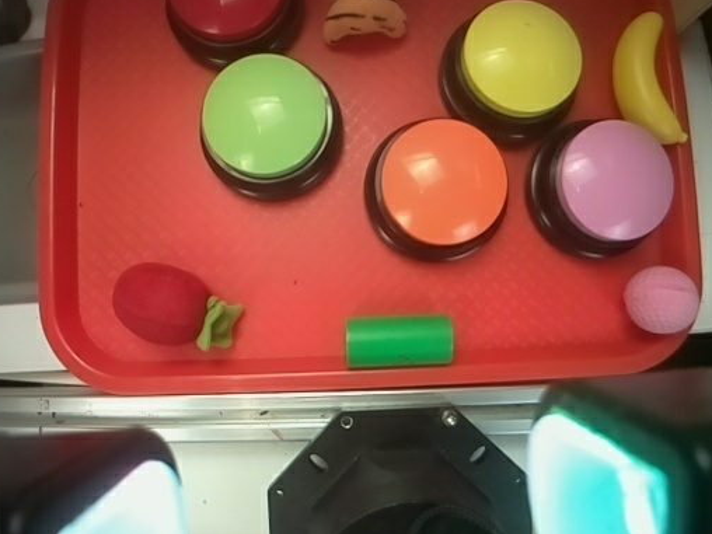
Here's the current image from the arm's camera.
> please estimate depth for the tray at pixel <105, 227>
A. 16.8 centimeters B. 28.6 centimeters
B. 28.6 centimeters
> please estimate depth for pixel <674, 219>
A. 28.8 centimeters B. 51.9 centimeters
A. 28.8 centimeters
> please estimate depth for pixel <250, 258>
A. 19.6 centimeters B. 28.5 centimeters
B. 28.5 centimeters
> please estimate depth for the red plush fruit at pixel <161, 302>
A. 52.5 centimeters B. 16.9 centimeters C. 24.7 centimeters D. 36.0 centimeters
C. 24.7 centimeters
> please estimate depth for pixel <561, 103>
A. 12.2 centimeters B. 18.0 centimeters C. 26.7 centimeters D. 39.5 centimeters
C. 26.7 centimeters
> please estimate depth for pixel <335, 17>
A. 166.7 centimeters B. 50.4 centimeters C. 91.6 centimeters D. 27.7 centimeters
D. 27.7 centimeters
